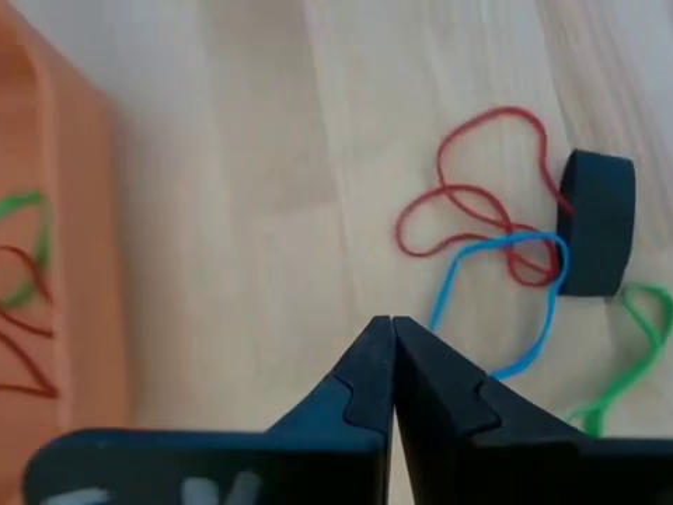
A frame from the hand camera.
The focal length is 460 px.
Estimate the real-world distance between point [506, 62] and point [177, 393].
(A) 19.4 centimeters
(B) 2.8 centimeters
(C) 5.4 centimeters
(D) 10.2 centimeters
A
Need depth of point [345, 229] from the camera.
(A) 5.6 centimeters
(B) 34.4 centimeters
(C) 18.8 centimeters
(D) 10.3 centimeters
C
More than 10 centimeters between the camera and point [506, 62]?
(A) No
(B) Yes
B
